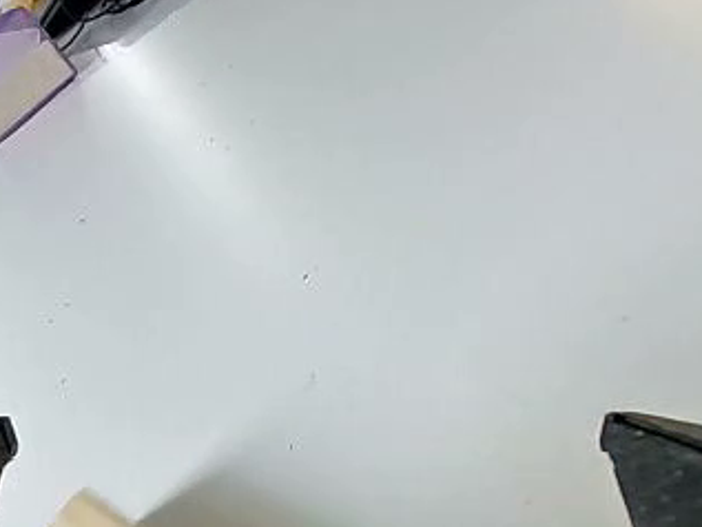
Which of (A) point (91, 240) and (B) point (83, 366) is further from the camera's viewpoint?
(A) point (91, 240)

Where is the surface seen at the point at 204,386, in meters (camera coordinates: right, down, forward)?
(-0.046, 0.038, 0.206)

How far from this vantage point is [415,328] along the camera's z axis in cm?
18.4

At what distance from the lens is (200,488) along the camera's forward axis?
0.570 ft

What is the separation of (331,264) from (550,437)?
102 millimetres

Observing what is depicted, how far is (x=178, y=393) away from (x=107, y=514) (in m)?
0.064

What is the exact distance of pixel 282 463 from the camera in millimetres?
168

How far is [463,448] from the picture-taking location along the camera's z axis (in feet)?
0.486

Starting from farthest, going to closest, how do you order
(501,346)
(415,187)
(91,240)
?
(91,240) → (415,187) → (501,346)

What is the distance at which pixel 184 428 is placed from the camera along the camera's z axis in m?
0.195

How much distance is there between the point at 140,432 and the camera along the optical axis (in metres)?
0.202

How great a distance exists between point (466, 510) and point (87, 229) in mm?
272

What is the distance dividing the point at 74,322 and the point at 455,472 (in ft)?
0.649

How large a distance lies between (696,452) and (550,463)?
6.3 centimetres

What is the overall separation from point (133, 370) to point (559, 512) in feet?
0.514

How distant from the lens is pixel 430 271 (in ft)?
0.654

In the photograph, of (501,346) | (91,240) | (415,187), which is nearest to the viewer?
(501,346)

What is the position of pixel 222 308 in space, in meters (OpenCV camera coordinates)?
(-0.045, 0.016, 0.234)

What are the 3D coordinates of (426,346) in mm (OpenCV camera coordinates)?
(20, 22, 178)

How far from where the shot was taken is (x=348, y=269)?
217 mm

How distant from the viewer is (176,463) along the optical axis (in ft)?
0.606

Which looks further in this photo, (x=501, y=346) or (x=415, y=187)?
(x=415, y=187)
